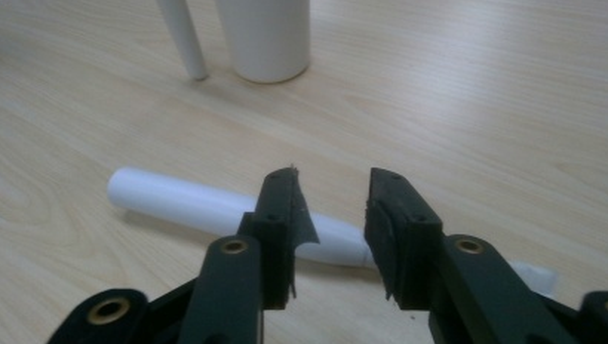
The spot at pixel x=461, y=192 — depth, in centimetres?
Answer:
Approximately 19.3 cm.
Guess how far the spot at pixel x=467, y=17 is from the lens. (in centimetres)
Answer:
Approximately 33.1 cm.
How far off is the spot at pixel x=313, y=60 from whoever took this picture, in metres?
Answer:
Approximately 0.295 m.
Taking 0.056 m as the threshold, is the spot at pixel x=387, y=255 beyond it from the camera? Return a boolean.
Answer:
True
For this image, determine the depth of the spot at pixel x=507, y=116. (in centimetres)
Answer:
Approximately 23.2 cm.
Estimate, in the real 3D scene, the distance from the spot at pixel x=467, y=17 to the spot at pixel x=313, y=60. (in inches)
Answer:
Approximately 6.8 in.
